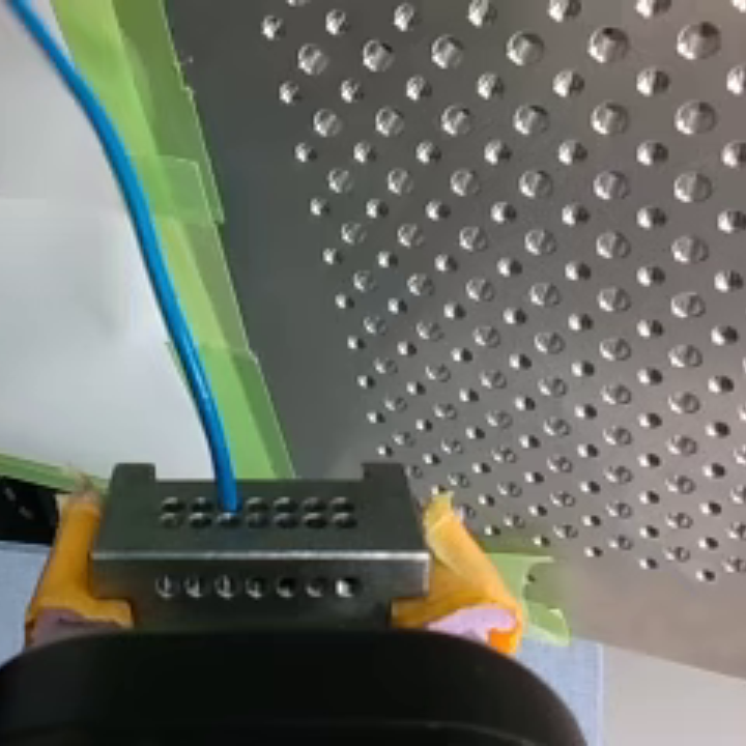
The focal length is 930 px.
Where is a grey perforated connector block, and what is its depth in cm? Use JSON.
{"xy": [306, 561], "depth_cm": 12.0}
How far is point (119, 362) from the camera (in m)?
0.429
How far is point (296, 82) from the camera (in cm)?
27.5
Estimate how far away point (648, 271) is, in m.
0.272
